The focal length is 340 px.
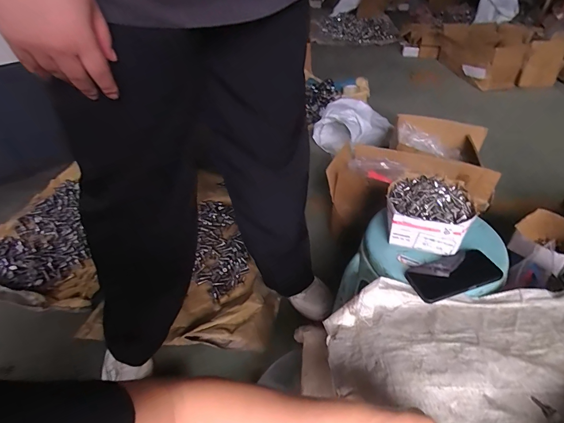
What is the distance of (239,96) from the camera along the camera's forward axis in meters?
0.58

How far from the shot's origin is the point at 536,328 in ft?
1.68

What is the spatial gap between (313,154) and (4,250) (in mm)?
1268

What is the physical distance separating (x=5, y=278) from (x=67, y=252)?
0.16 meters

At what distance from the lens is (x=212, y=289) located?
1014mm

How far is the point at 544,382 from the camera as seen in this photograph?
0.45 meters

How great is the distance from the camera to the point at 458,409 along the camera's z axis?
0.43 metres

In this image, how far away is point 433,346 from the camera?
496 millimetres

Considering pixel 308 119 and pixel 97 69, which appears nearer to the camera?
pixel 97 69

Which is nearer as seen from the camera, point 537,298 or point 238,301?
point 537,298

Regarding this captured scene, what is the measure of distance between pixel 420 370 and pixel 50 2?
598 mm

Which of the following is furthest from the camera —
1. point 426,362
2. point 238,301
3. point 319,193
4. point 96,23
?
point 319,193

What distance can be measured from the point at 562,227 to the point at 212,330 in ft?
3.10

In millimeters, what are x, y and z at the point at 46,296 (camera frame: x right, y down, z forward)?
(-638, 232, 976)

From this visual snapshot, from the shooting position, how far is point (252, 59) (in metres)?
0.52

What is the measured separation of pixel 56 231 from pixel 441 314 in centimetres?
126.8

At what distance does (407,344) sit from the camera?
50.1cm

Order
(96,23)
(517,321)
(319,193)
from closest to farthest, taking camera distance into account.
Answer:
(96,23) < (517,321) < (319,193)

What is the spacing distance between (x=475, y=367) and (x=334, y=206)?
0.65m

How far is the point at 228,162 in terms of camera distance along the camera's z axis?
0.73m

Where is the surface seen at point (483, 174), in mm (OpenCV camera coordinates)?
(646, -118, 1030)

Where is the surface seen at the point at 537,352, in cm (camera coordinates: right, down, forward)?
(38.8, 21.4, 48.4)
